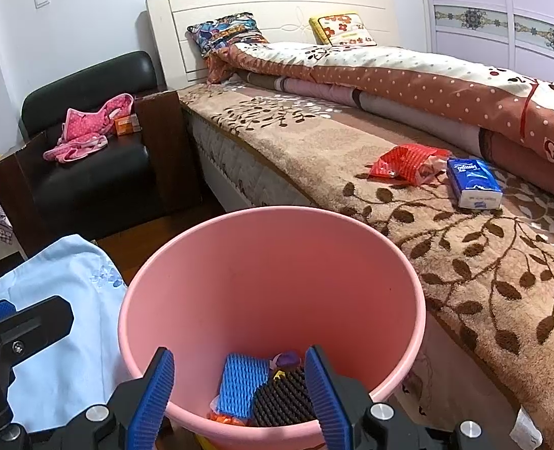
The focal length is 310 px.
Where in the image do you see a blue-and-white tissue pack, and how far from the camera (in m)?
(474, 181), 0.299 m

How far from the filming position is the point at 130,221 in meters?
1.276

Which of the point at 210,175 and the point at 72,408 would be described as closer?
the point at 72,408

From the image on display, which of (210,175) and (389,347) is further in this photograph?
(210,175)

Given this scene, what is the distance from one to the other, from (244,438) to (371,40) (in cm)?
219.1

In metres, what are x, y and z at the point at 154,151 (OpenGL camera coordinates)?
(-0.489, 0.316, -1.192)

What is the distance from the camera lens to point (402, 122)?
558 millimetres

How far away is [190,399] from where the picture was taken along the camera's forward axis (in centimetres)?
26.7

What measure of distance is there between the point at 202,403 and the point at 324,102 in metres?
0.733

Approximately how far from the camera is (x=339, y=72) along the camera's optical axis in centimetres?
66.4

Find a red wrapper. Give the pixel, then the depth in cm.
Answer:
(404, 162), 35.5 cm

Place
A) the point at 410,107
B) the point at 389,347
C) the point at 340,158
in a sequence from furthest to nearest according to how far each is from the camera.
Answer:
the point at 410,107 > the point at 340,158 > the point at 389,347

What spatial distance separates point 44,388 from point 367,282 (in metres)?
0.299

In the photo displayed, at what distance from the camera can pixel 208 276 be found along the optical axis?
301 millimetres

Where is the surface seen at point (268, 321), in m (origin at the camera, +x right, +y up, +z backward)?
(-0.010, -0.114, -0.357)

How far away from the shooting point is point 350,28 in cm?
171.5

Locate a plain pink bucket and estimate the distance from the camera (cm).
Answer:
(274, 286), 32.9 cm

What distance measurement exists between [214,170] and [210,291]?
33.35 inches

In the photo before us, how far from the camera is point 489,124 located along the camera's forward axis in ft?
1.134

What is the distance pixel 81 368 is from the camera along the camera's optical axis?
0.188 meters

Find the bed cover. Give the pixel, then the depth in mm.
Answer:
(498, 275), 229 mm
